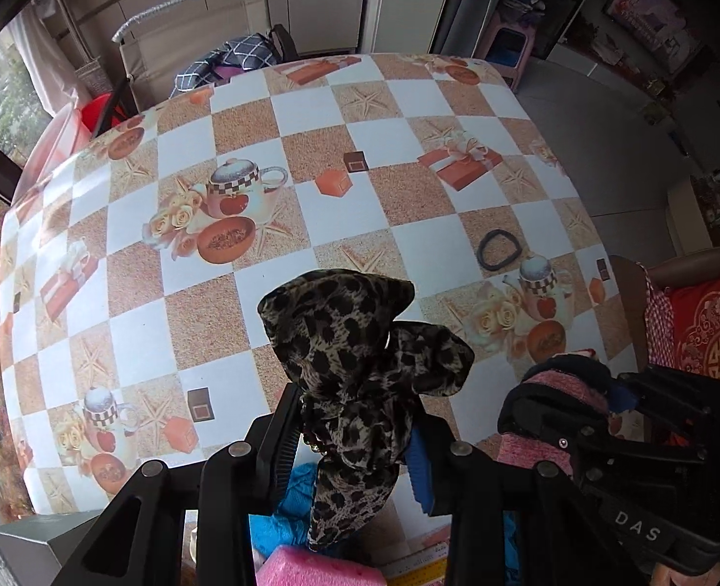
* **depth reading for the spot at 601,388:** 0.111 m
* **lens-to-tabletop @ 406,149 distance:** 0.270 m
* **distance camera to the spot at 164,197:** 0.232 m
